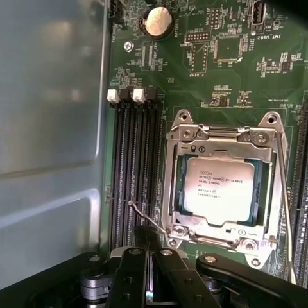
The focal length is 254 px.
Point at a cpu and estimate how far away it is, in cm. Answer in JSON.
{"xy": [221, 191], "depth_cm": 16.5}
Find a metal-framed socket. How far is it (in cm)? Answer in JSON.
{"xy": [226, 138], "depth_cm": 16.4}
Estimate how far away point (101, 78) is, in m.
0.20
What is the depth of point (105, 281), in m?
0.10
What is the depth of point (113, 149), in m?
0.20
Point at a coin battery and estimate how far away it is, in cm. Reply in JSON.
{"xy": [158, 21], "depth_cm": 17.7}
